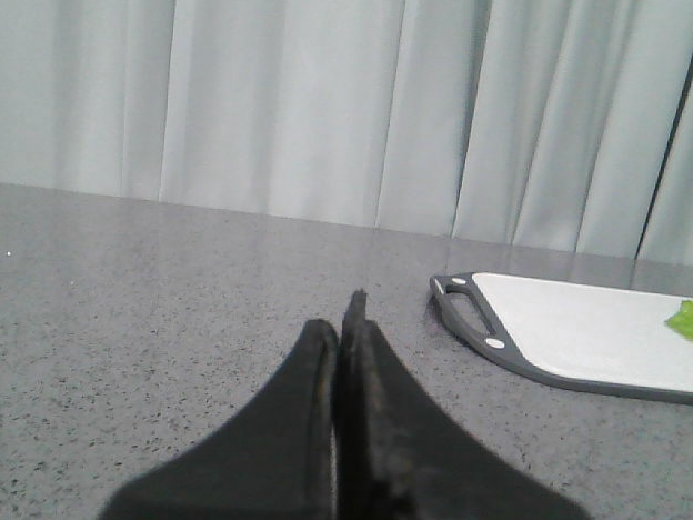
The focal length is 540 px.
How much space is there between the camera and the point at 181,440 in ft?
0.941

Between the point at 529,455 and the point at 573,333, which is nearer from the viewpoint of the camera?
the point at 529,455

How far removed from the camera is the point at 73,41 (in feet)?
2.342

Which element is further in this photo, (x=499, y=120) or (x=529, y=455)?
(x=499, y=120)

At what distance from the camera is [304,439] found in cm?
7.0

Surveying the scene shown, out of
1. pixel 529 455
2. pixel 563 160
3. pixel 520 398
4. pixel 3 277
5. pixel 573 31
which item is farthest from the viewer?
pixel 563 160

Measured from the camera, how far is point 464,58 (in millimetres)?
733

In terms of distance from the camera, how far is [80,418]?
0.966 ft

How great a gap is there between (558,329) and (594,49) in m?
0.458

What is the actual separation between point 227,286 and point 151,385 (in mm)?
178

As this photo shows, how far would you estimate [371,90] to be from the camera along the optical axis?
742mm

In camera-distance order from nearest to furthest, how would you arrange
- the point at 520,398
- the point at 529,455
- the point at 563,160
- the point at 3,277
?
1. the point at 529,455
2. the point at 520,398
3. the point at 3,277
4. the point at 563,160

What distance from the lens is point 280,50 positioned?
0.725m

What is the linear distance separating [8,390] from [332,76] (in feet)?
1.843

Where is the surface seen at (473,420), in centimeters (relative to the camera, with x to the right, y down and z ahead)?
(7.7, 9.7, 33.8)

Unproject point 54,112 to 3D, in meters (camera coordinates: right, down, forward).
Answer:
(-0.399, -0.202, 0.743)

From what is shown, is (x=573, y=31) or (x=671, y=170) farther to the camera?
(x=671, y=170)

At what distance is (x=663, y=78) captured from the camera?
747mm

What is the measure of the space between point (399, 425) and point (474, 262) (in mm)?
635

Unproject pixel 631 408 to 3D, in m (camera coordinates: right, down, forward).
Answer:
(0.194, 0.101, 0.380)

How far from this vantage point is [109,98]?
2.424ft

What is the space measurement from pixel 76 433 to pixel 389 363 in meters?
0.245

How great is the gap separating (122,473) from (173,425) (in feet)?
0.138
